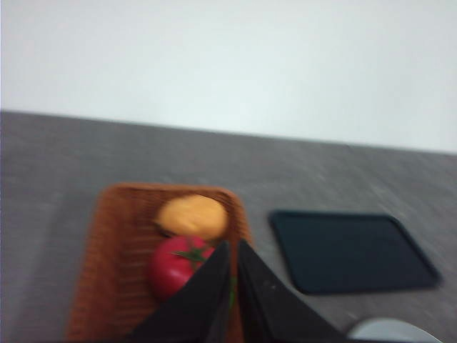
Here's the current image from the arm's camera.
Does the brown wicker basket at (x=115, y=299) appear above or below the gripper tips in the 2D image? below
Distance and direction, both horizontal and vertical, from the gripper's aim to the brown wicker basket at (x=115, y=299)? left by 13.8 cm; down by 20.0 cm
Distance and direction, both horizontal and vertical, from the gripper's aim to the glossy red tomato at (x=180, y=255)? left by 6.1 cm; down by 14.4 cm
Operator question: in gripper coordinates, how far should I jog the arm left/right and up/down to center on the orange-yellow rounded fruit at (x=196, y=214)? left by 5.2 cm; down by 13.4 cm
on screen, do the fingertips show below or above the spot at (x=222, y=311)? above
